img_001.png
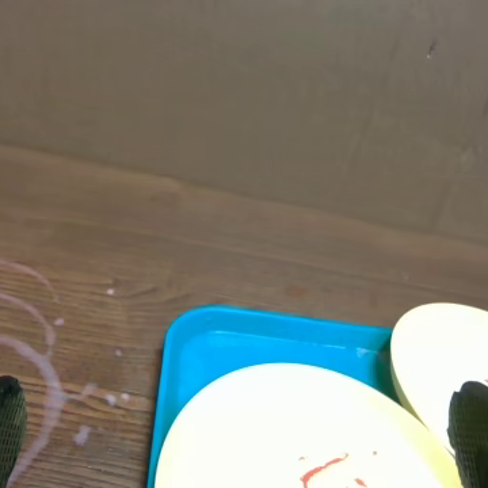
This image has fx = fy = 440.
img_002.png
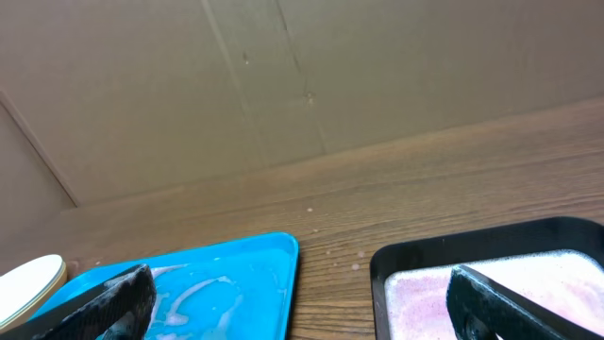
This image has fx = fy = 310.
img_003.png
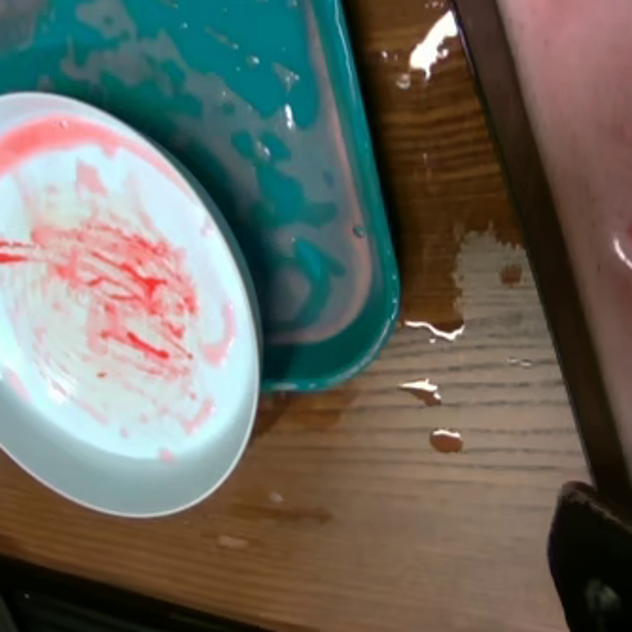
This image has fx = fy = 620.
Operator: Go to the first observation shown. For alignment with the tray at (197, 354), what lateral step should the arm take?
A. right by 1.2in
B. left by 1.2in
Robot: B
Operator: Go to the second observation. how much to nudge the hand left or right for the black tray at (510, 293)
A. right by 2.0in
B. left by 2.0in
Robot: A
